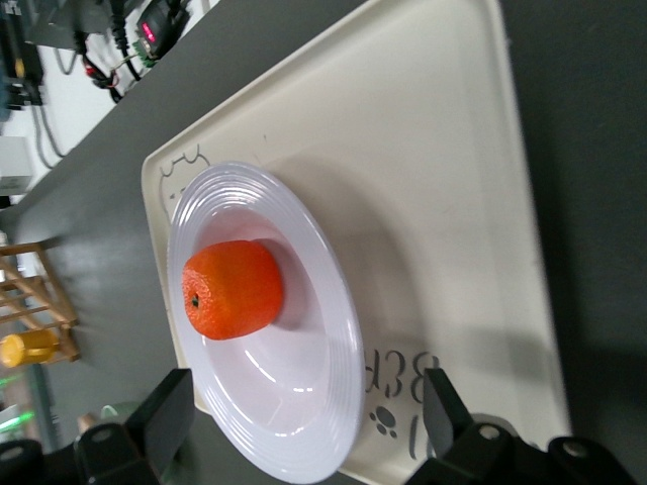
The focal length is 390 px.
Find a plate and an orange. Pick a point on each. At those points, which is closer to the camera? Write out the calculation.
Plate: at (281, 386), depth ≈ 31.1 cm
Orange: at (233, 285), depth ≈ 25.0 cm
Depths: 25.0 < 31.1
Closer to the camera: orange
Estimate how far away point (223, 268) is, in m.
0.251
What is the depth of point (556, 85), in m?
0.155
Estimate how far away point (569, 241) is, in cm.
16.1
